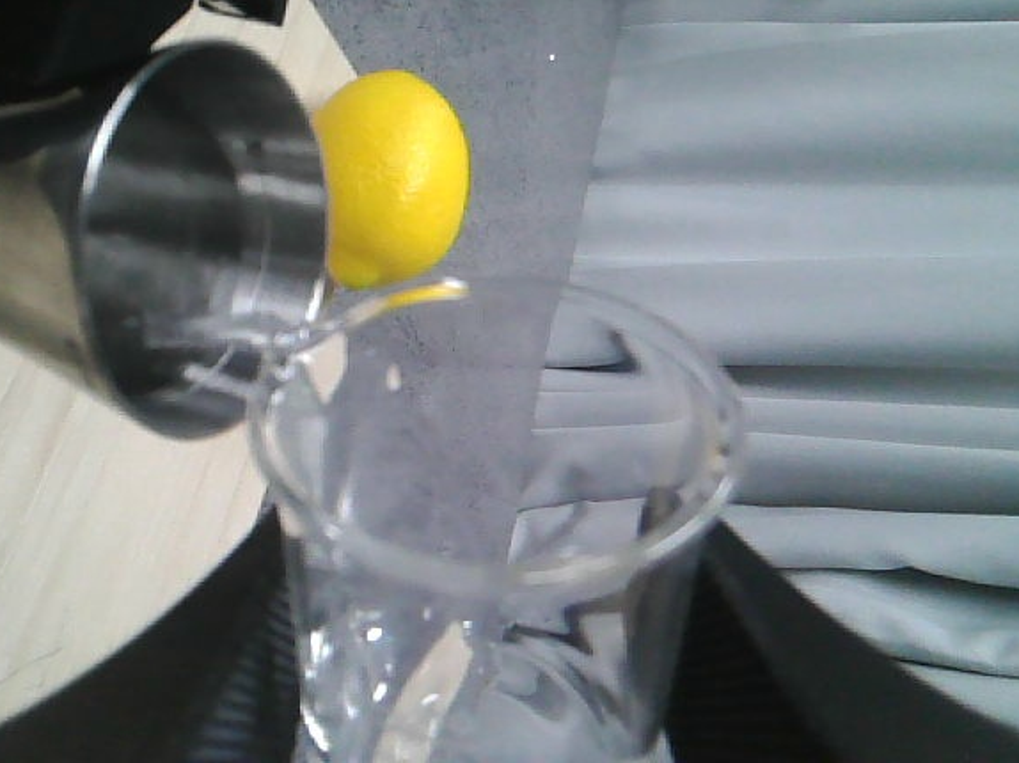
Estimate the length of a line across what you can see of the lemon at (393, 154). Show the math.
Physical size: about 7.7 cm
Endpoints: (385, 71), (405, 277)
Apparent size = sqrt((405 - 385)^2 + (277 - 71)^2) = 207 px
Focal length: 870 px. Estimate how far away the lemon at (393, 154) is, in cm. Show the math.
Distance = focal length * physical size / apparent size = 870 * 7.7 / 207 = 32.4 cm
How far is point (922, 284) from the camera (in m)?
0.62
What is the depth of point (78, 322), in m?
0.09
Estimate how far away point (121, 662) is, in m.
0.08
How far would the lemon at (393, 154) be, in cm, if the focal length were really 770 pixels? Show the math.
Distance = focal length * physical size / apparent size = 770 * 7.7 / 207 = 28.6 cm
